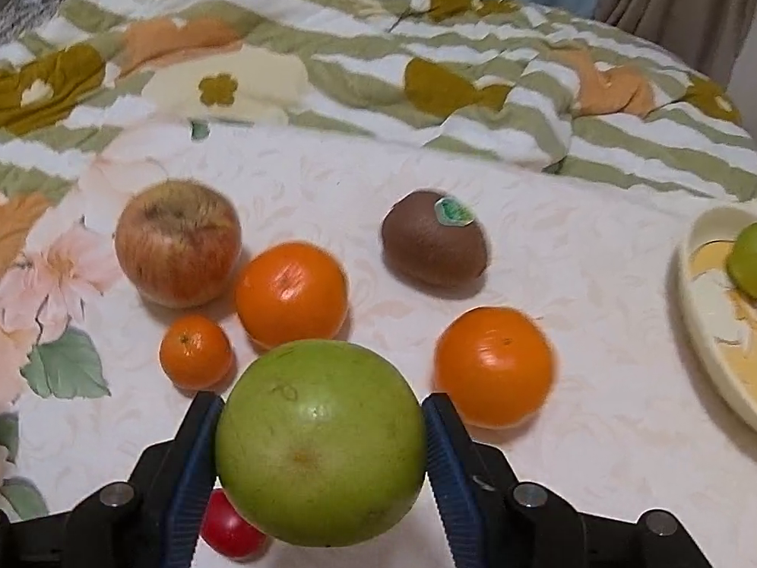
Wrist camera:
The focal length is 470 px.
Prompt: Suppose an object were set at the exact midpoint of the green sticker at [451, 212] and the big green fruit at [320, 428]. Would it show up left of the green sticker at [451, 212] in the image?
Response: yes

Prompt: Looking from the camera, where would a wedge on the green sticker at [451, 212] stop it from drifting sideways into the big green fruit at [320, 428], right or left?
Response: left

